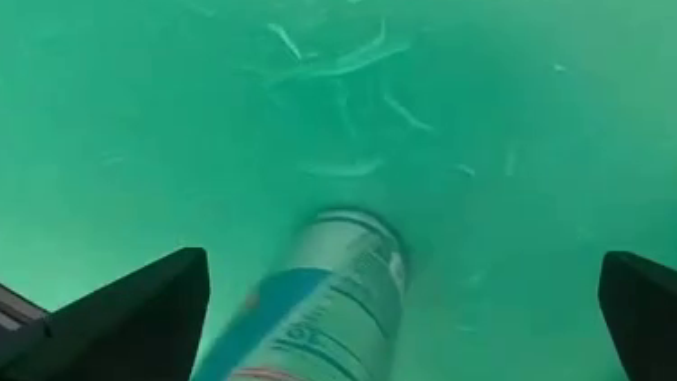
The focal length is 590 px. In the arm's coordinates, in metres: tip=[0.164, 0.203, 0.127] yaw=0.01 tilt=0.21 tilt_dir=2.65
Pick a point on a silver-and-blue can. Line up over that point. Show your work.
Silver-and-blue can: at (309, 334)
Spot straight below the gripper: (441, 138)
Offset right in the picture ≈ -0.030 m
Offset up in the picture ≈ -0.038 m
Picture right, in the arm's axes = (cos(yaw), sin(yaw)) = (cos(0.01), sin(0.01)) = (1.000, 0.010)
Picture up, in the arm's axes = (-sin(yaw), cos(yaw)) = (-0.010, 1.000)
Move = offset right × picture right + offset up × picture up = -0.030 × (1.000, 0.010) + (-0.038) × (-0.010, 1.000) = (-0.030, -0.038) m
Goal = tip + move = (0.164, 0.203) + (-0.030, -0.038) = (0.134, 0.165) m
Distance to move = √((-0.030)² + (-0.038)²) = 0.048 m
Lined up already (within 0.02 m)? 0.048 ≥ 0.02, so no
